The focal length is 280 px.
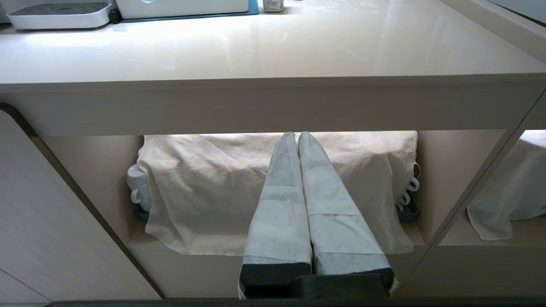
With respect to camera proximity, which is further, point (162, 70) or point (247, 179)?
point (247, 179)

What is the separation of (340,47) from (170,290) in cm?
93.5

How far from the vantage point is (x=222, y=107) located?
1.391 feet

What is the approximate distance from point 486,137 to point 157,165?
0.73 meters

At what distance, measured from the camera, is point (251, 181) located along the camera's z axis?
0.71 meters

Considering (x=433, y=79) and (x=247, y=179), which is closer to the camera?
(x=433, y=79)

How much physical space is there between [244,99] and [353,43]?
8.68 inches

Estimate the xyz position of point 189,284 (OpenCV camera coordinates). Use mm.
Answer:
(-283, 426, 908)

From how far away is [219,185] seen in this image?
0.72m

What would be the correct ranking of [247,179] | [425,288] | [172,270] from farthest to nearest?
1. [425,288]
2. [172,270]
3. [247,179]

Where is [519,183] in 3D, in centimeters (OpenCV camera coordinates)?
(61.7, 7.1, 69.3)

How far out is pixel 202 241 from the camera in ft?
2.46

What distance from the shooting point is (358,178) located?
0.69 metres

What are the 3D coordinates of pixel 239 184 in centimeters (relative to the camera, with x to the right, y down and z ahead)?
(-9.1, 7.4, 71.9)

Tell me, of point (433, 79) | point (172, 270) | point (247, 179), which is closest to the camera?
point (433, 79)

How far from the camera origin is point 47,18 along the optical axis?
552 millimetres

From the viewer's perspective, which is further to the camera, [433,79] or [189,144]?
[189,144]

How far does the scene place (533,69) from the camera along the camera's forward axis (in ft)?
1.28

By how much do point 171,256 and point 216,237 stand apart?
0.475 ft

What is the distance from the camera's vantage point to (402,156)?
68.8 centimetres

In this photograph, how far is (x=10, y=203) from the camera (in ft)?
1.91

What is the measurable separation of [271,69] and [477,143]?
432mm

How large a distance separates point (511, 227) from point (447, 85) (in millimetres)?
607
